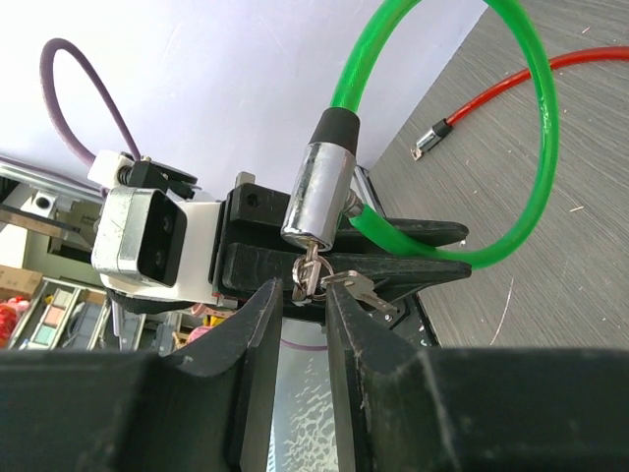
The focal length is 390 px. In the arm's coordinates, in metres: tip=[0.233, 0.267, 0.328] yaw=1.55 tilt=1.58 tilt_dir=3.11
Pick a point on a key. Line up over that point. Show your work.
Key: pixel (313, 275)
Where the gripper would land: (303, 286)
Gap right in the picture ≈ 0.008 m
Gap up in the picture ≈ 0.000 m
Picture right, in the arm's axes = (cos(yaw), sin(yaw)) = (cos(1.55), sin(1.55)) = (0.021, 1.000)
Picture up, in the arm's axes = (-sin(yaw), cos(yaw)) = (-1.000, 0.021)
Move = gap right · picture right + gap up · picture up = 0.008 · (0.021, 1.000) + 0.000 · (-1.000, 0.021) = (0.000, 0.008) m
New position = tip + move = (0.233, 0.267) + (0.000, 0.008) = (0.233, 0.275) m
Length of the move = √(0.000² + 0.008²) = 0.008 m
Lined up before the move (within 0.02 m)? 0.008 < 0.02, so yes
